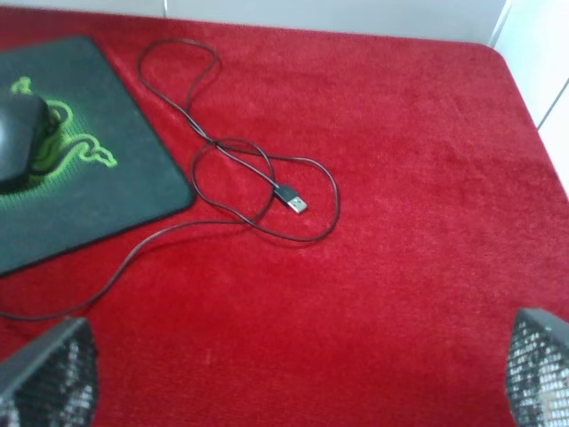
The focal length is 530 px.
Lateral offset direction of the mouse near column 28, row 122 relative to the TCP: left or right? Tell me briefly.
My answer: left.
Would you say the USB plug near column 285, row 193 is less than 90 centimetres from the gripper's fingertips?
yes
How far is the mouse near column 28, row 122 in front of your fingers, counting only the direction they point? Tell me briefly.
35.6 centimetres in the pointing direction.
